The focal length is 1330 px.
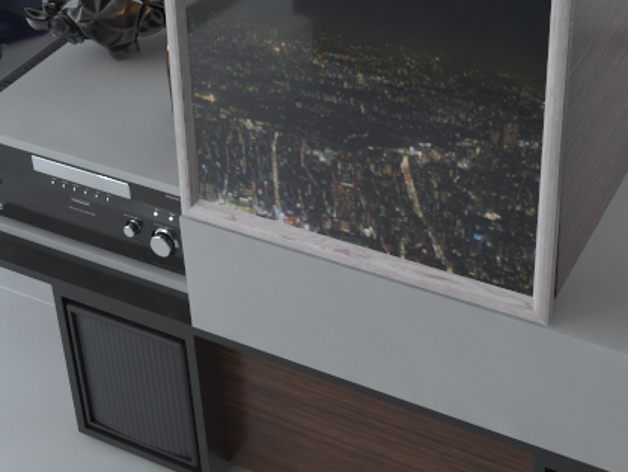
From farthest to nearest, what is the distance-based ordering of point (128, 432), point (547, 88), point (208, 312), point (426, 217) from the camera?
1. point (128, 432)
2. point (208, 312)
3. point (426, 217)
4. point (547, 88)

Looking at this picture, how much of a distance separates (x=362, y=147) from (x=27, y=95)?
26.9 inches

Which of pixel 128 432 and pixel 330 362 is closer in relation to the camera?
pixel 330 362

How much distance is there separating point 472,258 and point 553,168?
181 mm

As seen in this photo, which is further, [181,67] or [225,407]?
[225,407]

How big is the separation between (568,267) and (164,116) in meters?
0.66

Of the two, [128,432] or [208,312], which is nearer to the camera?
[208,312]

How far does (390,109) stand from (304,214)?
8.4 inches

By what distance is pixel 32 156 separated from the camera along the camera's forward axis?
76.5 inches

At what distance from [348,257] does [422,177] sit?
0.16m

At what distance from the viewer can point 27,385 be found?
225cm

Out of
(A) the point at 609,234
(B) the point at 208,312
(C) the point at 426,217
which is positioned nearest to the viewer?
(C) the point at 426,217

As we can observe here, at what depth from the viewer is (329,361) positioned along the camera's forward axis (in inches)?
69.6

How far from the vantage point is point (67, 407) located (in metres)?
2.21

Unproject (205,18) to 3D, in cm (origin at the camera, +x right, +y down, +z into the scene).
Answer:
(-13, -26, 157)

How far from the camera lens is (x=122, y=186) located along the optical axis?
1881mm

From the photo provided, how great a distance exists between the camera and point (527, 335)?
5.16 ft

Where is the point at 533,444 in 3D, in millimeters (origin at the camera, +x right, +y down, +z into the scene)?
(266, 248, 1670)

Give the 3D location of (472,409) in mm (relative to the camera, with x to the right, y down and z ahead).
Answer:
(194, 210, 1688)

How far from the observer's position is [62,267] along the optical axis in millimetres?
1985

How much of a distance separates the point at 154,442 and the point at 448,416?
55cm

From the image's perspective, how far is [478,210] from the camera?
153 centimetres

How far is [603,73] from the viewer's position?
154 cm
